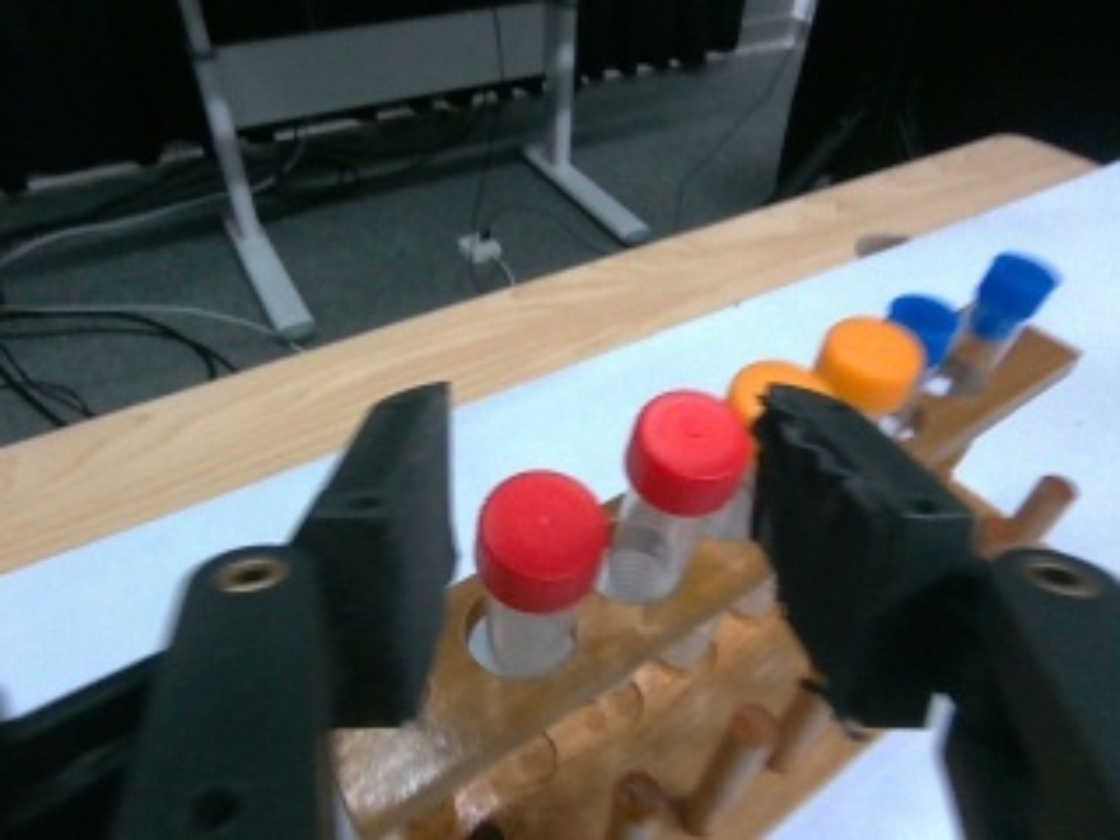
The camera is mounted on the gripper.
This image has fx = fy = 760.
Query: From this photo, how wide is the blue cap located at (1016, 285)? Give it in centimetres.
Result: Around 1.5 cm, I'd say.
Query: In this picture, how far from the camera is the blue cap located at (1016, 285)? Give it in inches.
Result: The camera is 7.6 in from the blue cap located at (1016, 285).
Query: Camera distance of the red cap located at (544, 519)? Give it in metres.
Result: Maybe 0.115 m.
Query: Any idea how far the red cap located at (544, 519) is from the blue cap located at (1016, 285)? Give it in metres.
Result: About 0.153 m apart.
